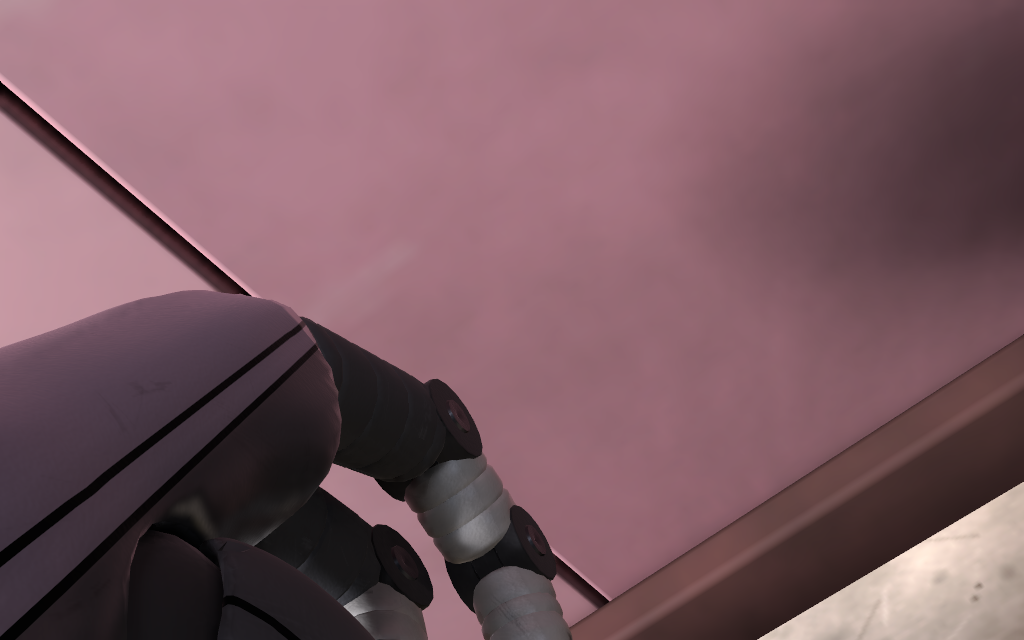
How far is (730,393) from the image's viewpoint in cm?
24.8

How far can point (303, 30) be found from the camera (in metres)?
0.173

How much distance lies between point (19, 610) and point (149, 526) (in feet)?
0.058

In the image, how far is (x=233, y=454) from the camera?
3.62 inches

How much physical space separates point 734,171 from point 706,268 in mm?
24

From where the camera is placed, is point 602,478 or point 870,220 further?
point 602,478

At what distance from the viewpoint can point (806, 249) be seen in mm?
227

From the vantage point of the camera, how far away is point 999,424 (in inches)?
10.12

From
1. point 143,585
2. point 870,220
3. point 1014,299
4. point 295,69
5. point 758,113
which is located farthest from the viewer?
point 1014,299

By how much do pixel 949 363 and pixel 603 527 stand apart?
102mm

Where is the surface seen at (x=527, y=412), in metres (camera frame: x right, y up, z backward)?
(0.004, -0.022, -0.236)

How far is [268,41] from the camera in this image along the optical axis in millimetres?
173

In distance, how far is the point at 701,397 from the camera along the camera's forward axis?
9.70 inches

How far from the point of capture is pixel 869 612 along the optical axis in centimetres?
15.3

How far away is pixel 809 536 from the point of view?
0.266 metres

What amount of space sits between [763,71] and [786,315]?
6.5 cm

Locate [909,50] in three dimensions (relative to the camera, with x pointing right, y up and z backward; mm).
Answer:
(83, 56, -203)

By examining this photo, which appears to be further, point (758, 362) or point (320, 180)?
point (758, 362)

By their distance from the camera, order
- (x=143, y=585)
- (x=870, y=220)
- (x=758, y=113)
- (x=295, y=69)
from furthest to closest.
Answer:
(x=870, y=220) → (x=758, y=113) → (x=295, y=69) → (x=143, y=585)

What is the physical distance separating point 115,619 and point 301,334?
5.9 cm

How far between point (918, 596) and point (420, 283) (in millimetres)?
112

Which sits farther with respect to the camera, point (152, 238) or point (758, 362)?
point (758, 362)

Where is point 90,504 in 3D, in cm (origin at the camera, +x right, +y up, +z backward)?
(-3.0, -1.3, -6.9)
